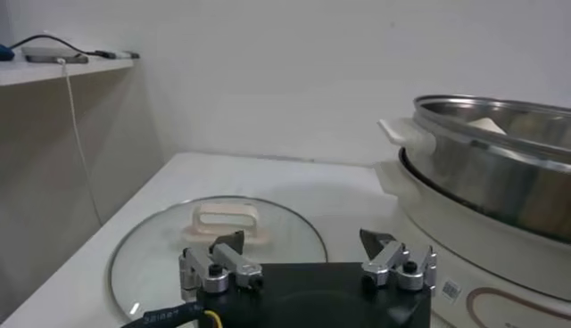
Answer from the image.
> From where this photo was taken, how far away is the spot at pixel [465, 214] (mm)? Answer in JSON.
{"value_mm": 276}
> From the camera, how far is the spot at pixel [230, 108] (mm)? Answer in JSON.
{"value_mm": 693}
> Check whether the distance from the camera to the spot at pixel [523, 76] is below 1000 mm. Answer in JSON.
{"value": true}
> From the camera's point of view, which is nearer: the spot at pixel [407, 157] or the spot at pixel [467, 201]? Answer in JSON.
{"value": "spot at pixel [467, 201]"}
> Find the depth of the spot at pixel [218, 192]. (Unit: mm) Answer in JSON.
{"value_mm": 559}
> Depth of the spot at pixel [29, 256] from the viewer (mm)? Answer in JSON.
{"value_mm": 874}
